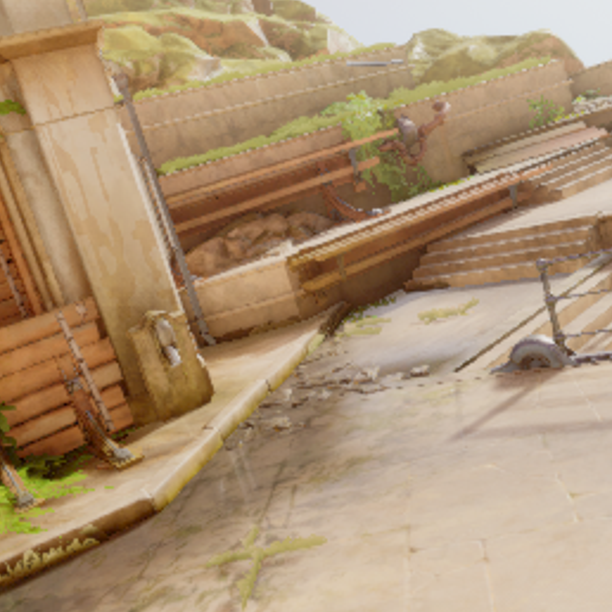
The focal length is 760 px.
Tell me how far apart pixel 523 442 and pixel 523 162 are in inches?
485

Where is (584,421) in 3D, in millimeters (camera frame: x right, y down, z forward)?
(2119, 894, 5941)

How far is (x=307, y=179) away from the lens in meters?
15.7

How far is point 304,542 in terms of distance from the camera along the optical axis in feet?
16.9

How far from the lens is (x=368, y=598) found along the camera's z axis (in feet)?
14.3

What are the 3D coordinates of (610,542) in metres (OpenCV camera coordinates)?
(1.68, 1.32, 4.28)

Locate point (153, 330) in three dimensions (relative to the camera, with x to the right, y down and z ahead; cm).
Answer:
(-176, 29, 853)

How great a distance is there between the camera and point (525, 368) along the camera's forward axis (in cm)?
744

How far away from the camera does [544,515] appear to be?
15.5 feet

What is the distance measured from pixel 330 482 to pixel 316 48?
22.8 m

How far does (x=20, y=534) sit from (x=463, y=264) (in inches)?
329

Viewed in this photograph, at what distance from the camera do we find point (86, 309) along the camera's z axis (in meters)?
8.57

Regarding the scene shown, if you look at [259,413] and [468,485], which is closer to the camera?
[468,485]

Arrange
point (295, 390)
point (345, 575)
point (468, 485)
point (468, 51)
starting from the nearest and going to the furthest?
point (345, 575)
point (468, 485)
point (295, 390)
point (468, 51)

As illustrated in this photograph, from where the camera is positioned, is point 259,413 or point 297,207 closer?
point 259,413

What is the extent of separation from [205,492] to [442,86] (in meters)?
13.9

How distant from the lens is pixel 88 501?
6.80 m

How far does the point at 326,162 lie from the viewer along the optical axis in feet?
52.3

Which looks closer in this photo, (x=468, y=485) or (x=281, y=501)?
(x=468, y=485)

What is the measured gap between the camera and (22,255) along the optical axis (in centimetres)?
856

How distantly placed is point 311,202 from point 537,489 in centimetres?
1132

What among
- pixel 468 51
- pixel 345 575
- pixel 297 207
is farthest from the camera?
pixel 468 51

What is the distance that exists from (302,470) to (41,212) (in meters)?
4.27
